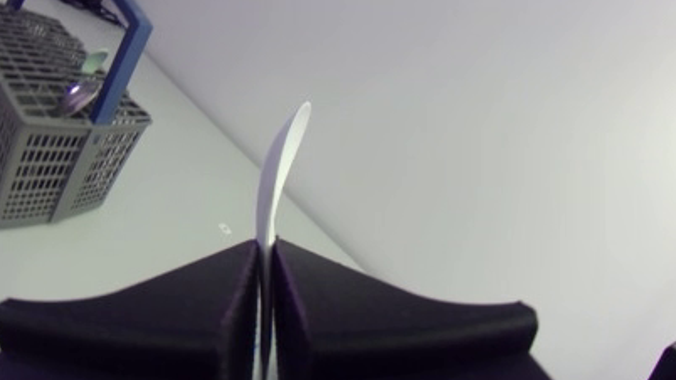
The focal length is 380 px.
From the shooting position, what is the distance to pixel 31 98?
0.673 ft

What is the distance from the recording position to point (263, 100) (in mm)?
788

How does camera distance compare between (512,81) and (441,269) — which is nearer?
(512,81)

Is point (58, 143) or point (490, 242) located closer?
point (58, 143)

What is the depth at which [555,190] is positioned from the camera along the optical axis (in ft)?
2.049

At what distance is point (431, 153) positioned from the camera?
2.269 feet

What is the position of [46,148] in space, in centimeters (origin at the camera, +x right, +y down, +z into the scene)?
(-20.8, -2.5, 21.5)

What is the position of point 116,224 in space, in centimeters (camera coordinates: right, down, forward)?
(-22.9, 4.2, 35.3)

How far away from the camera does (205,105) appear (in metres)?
0.833

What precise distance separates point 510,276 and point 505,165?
0.205 meters

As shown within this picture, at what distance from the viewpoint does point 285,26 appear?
76.0 centimetres

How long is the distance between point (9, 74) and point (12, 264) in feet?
0.501

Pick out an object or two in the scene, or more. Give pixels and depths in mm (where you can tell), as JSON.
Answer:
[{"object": "basket", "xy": [36, 116], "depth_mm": 199}, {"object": "spoon", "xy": [286, 167]}]

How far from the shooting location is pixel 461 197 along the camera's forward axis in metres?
0.680

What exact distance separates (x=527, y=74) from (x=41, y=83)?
720 mm

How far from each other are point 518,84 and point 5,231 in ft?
2.516

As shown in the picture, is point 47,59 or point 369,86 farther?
point 369,86

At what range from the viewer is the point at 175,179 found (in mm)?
519
